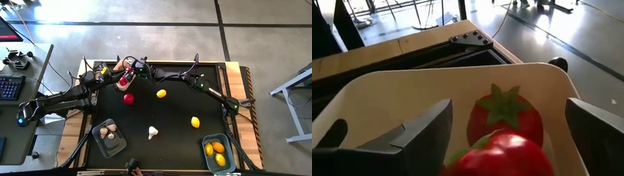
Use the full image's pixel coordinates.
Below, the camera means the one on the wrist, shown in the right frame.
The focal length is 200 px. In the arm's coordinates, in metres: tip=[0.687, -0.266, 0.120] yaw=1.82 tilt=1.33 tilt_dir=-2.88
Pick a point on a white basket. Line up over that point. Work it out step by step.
White basket: at (403, 100)
Going straight down, the gripper lands at: (513, 136)
Gap right in the image: about -0.101 m
Gap up in the image: about 0.067 m
Image right, in the arm's axes = (cos(yaw), sin(yaw)) = (cos(1.82), sin(1.82)) = (-0.247, 0.969)
Image up, in the arm's axes = (-sin(yaw), cos(yaw)) = (-0.969, -0.247)
Move = gap right * image right + gap up * image up = -0.101 * (-0.247, 0.969) + 0.067 * (-0.969, -0.247) = (-0.040, -0.114) m
Target = tip + move = (0.687, -0.266) + (-0.040, -0.114) = (0.647, -0.380) m
Length of the move = sqrt((-0.040)^2 + (-0.114)^2) = 0.121 m
Lined up already (within 0.02 m)? 0.121 >= 0.02, so no
